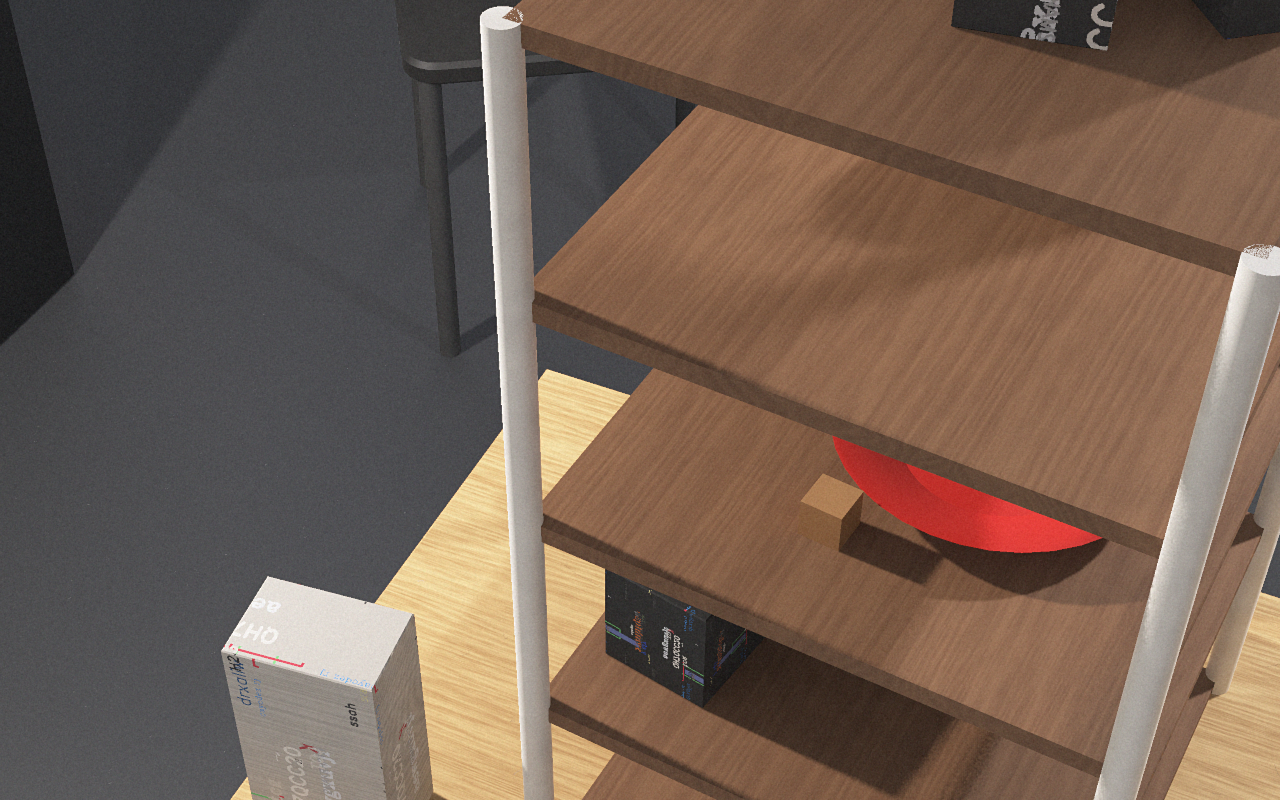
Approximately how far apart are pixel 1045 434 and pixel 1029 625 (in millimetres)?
149

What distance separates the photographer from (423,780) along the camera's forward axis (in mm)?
1218

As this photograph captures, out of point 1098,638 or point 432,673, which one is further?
point 432,673

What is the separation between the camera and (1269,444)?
1.042m

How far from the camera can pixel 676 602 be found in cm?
105.5

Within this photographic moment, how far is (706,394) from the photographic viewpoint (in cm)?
106.8

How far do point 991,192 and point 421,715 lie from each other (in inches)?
23.15

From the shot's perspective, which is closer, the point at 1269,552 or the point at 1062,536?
the point at 1062,536

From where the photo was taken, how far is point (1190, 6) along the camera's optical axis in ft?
2.655

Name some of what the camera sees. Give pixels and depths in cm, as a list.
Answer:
- box (328, 697): 110.5 cm

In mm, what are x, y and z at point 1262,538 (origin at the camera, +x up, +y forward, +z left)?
(-84, 1205, -379)

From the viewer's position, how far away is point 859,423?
83.9 cm

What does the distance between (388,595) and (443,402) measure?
3.978 ft

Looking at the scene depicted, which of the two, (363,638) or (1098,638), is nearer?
(1098,638)

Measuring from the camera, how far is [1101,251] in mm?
926

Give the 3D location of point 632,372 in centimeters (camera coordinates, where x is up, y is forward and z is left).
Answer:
(3.6, 261.3, 1.0)

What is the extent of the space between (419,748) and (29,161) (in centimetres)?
162.6

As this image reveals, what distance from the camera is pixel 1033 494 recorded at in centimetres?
81.1
